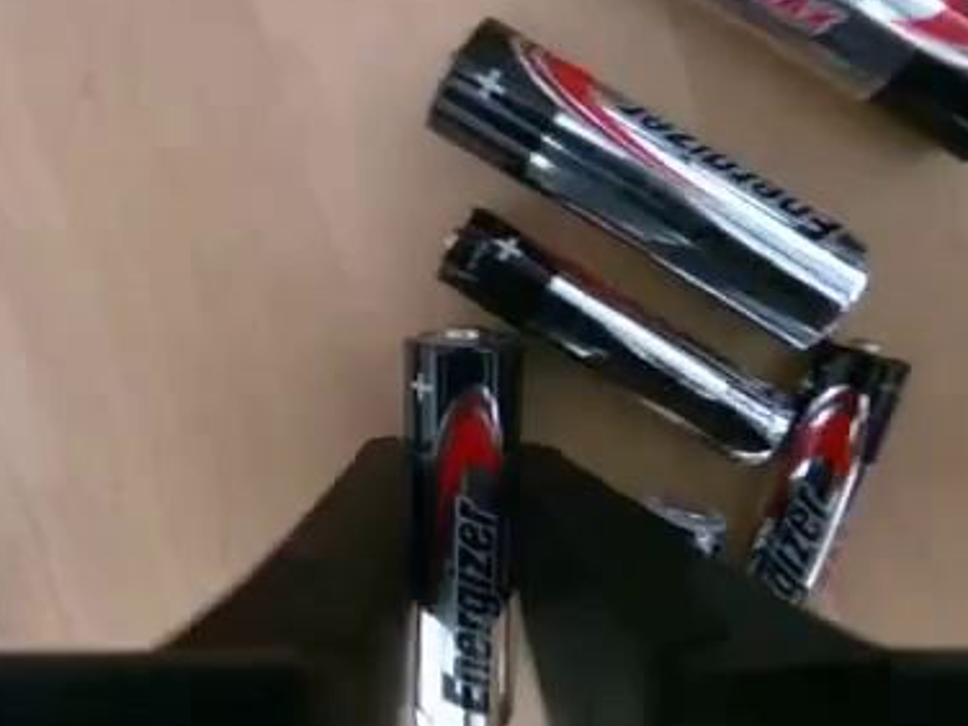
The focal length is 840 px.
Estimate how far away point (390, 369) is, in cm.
9.1
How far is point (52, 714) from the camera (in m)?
0.035
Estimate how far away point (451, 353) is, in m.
0.084
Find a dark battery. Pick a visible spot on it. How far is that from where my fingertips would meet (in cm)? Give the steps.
Where the fingertips would meet: pixel (481, 477), depth ≈ 11.0 cm
Dark battery: pixel (518, 281), depth ≈ 8.2 cm
Ahead = object depth - fingertip depth = 8.2 - 11.0 = -2.8 cm
Right of the fingertips ≈ 0.1 cm
Down from the fingertips ≈ -2.4 cm
Total distance = sqrt(ahead^2 + right^2 + down^2) = sqrt((-2.8)^2 + 0.1^2 + (-2.4)^2) = 3.7 cm
